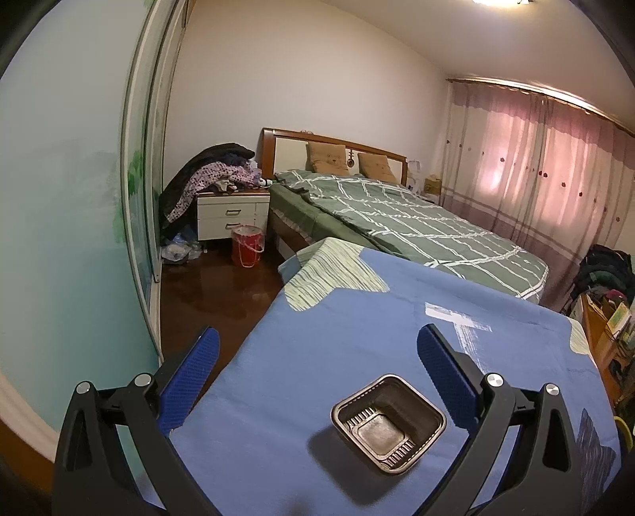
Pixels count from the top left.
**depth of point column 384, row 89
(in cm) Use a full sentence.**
The z-distance from the camera to point column 384, row 89 is 226.2 cm.

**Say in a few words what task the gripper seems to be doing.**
Picking up or placing a tray

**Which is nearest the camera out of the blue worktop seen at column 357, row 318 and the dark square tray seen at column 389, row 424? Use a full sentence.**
Of the blue worktop seen at column 357, row 318 and the dark square tray seen at column 389, row 424, nearest the camera position is the dark square tray.

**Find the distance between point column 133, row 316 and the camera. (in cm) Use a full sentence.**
From where the picture was taken, point column 133, row 316 is about 61.7 cm away.

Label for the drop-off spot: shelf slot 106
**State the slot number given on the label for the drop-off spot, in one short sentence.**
The label gives slot 106.

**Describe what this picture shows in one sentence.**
A two-fingered gripper is held over a blue cloth-covered surface with a small dark tray on it, in a bedroom with a green-covered bed and pink-and-white curtains.

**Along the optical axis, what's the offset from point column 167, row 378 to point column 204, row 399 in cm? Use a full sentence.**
The depth offset of point column 204, row 399 relative to point column 167, row 378 is 8.8 cm.

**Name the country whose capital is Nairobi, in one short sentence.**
Nairobi is the capital of Kenya.

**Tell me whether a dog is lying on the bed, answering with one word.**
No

